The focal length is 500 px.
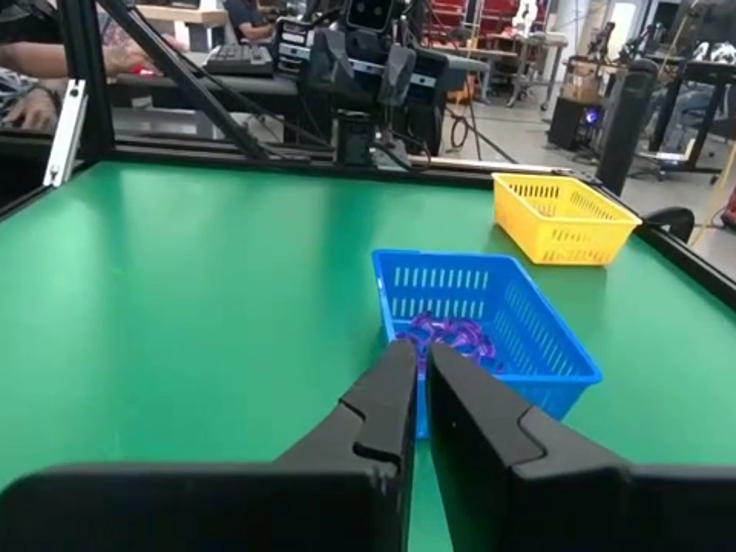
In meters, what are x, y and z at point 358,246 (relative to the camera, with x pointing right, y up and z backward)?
(-0.013, 0.039, -0.655)

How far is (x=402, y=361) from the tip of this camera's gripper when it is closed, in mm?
16

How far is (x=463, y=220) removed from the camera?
30.99 inches

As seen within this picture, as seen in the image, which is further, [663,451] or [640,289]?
[640,289]

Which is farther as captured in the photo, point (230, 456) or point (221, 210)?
point (221, 210)

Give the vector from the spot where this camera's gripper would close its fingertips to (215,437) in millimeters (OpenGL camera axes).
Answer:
(-117, -92, -235)

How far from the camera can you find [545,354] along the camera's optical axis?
14.95 inches

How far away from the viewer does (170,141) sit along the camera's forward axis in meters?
0.97

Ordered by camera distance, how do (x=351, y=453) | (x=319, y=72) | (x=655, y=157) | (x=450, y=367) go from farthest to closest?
(x=655, y=157) > (x=319, y=72) > (x=450, y=367) > (x=351, y=453)

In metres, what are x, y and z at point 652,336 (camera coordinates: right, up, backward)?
(0.289, -0.061, -0.499)

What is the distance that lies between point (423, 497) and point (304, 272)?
1.062 feet

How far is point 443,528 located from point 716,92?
4.49 metres

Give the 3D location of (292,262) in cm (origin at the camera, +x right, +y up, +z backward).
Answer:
(-9.0, 1.6, -59.6)

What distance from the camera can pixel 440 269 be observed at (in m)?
0.48

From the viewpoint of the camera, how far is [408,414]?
0.07 m

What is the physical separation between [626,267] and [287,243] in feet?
1.46

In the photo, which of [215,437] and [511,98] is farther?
[511,98]

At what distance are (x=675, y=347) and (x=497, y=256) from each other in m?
0.20

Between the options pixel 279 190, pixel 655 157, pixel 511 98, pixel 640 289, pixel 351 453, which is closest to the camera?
pixel 351 453

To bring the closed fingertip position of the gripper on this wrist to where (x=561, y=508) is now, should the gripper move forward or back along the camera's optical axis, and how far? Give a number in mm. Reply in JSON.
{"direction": "back", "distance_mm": 66}

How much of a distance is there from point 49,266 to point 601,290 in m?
0.62

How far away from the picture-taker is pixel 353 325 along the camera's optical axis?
0.49m

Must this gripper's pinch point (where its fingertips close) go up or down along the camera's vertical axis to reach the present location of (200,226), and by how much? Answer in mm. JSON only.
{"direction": "up", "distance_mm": 85}

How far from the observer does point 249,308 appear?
0.50 meters

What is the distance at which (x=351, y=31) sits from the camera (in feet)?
1.73

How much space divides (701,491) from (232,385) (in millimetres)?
389

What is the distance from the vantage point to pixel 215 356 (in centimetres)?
42.4
